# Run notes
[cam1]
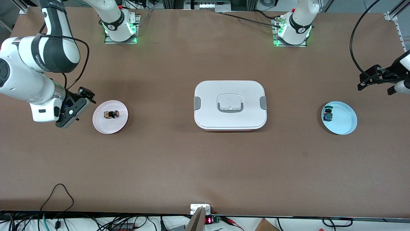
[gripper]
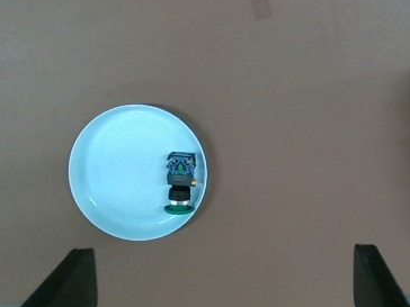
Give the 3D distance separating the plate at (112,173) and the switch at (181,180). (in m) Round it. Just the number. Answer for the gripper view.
0.11
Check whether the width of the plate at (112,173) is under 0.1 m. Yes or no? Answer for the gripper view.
No.
